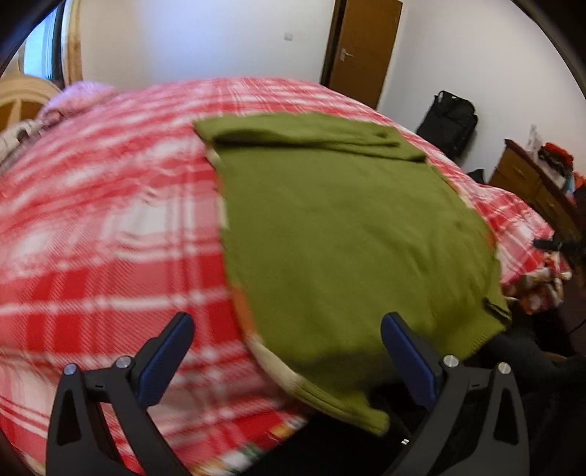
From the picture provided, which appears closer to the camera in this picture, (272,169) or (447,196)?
(272,169)

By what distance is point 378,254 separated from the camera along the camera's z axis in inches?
7.54

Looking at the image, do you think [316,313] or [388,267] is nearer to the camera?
[316,313]

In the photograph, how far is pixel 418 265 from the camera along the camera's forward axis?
0.631ft

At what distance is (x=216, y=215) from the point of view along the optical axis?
18.8cm

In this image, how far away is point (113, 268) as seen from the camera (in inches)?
5.18

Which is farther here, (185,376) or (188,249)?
(188,249)

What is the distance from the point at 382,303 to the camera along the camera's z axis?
16.4 centimetres

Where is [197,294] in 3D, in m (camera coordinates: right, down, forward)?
(-0.059, 0.030, 0.138)

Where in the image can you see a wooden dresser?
[530, 182]

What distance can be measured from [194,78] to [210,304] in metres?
2.394

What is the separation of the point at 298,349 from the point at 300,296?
39mm

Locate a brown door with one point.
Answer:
[362,48]

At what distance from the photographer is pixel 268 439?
98 millimetres

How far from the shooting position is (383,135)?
0.402 meters

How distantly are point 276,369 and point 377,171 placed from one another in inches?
11.37

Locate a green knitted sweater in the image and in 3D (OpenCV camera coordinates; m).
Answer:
(329, 227), at (0.039, -0.020, 0.201)

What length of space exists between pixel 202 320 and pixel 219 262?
4.7 cm

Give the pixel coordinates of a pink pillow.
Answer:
(84, 95)

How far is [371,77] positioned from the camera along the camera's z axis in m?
1.960

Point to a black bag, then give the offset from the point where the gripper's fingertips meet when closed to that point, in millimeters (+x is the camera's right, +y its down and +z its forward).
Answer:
(448, 121), offset (1474, -1198, 1247)

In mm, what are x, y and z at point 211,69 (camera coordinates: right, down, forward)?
(-726, -1756, 1573)
